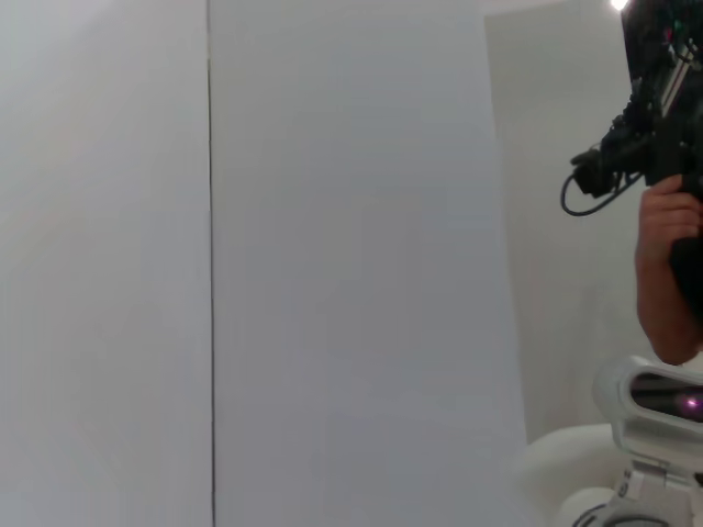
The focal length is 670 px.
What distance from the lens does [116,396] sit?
638mm

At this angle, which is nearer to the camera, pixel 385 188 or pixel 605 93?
pixel 385 188

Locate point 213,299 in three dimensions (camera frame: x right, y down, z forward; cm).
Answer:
(-15.9, 4.0, 81.5)

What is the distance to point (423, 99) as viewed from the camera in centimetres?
82.1

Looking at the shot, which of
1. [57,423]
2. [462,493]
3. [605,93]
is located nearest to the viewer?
[57,423]

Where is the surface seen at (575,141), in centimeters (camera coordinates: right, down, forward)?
(48.9, -26.6, 142.8)

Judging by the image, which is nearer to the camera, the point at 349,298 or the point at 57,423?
the point at 57,423

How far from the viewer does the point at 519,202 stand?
4.644 feet

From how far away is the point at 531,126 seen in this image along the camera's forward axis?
144.9 centimetres

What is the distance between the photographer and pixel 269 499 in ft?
2.533

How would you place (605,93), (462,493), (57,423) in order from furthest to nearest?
(605,93) → (462,493) → (57,423)

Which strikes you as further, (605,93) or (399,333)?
(605,93)

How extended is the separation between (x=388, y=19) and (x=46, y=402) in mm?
586

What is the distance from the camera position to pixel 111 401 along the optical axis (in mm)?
630

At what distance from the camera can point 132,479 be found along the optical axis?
0.652 m

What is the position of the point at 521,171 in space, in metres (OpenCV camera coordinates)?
(0.377, -0.202, 1.431)

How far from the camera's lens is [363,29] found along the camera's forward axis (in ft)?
2.746

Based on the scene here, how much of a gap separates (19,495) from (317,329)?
0.367 m

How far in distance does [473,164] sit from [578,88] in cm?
77.4

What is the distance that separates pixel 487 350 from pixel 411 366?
89mm

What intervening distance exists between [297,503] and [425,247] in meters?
0.331

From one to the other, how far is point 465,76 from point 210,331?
438 mm

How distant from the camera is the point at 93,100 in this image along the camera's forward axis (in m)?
0.637
